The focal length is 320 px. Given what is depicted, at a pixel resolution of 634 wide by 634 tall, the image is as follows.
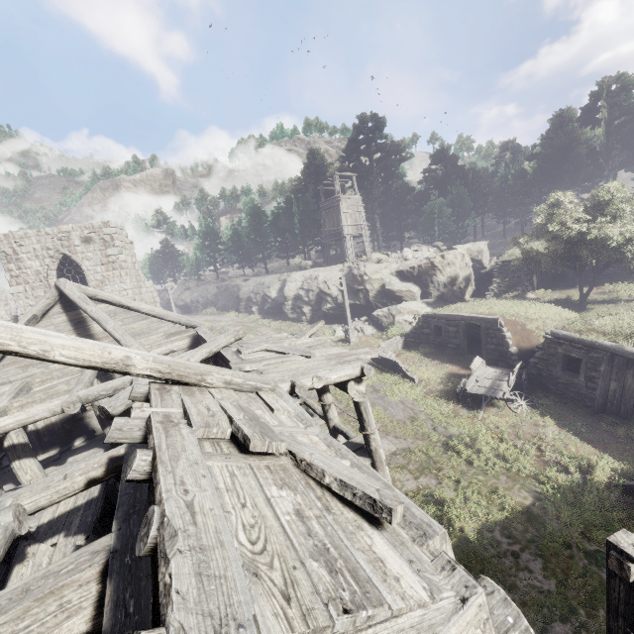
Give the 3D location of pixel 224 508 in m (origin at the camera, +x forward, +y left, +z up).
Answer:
(2.53, 0.74, -1.53)

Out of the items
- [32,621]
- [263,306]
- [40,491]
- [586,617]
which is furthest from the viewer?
[263,306]

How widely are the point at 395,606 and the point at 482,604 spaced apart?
0.78 metres

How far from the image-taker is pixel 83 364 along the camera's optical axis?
186 inches

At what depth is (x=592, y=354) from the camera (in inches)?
486

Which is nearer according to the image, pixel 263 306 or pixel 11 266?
pixel 11 266

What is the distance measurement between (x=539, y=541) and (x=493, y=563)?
1453mm

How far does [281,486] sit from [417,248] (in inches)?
1116

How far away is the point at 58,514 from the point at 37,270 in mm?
16254

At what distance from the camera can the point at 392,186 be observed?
37.6 meters

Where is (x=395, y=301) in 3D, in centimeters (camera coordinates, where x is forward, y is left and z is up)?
(2553, -634, 124)

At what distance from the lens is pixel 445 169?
135ft

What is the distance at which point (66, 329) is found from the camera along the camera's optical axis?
12164 millimetres

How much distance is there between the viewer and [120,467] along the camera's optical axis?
527 centimetres

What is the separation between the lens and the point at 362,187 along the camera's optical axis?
37.9m

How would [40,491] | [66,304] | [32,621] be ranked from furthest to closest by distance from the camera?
1. [66,304]
2. [40,491]
3. [32,621]

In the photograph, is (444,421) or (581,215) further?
(581,215)

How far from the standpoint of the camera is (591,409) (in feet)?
41.5

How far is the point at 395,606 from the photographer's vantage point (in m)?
2.07

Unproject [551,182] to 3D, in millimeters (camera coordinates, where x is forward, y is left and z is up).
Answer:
(32969, -24366, 13960)

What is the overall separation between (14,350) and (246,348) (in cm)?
548

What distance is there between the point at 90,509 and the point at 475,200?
47192 mm

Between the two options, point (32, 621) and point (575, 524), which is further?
point (575, 524)
